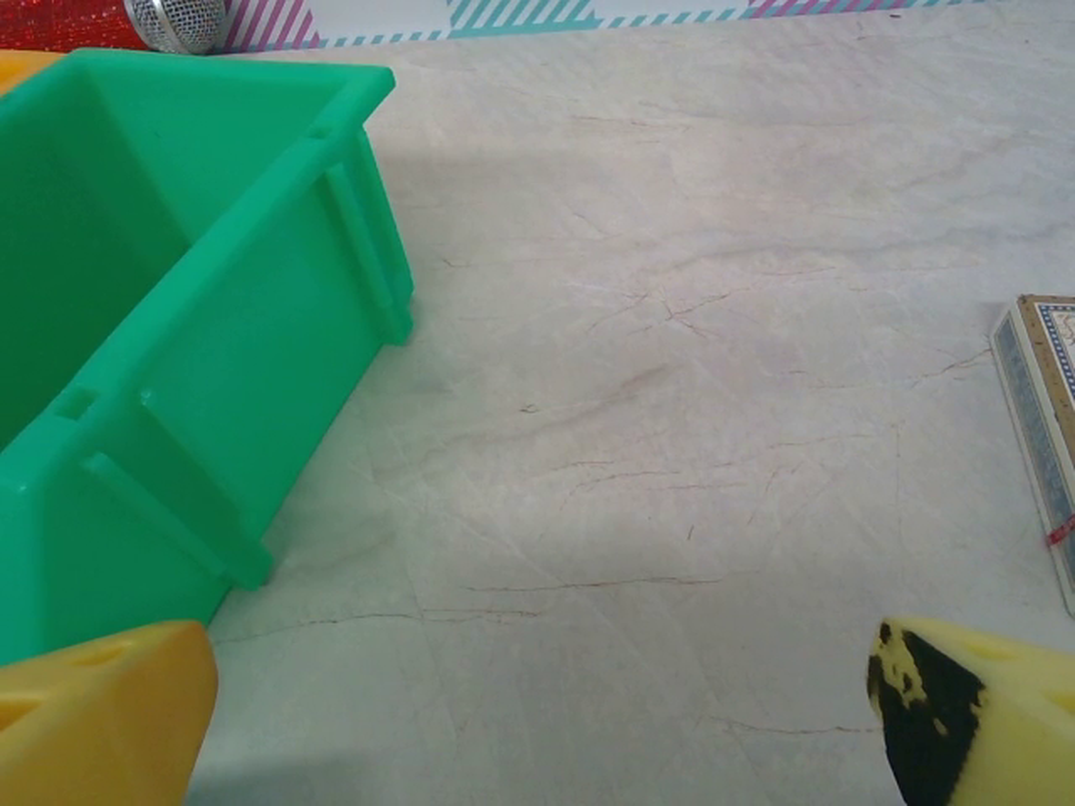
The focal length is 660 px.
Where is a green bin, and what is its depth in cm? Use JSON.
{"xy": [168, 336], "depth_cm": 12.8}
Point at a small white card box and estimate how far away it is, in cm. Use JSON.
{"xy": [1045, 420], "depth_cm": 17.0}
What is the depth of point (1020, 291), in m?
0.210
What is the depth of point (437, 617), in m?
0.166
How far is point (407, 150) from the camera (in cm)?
30.5
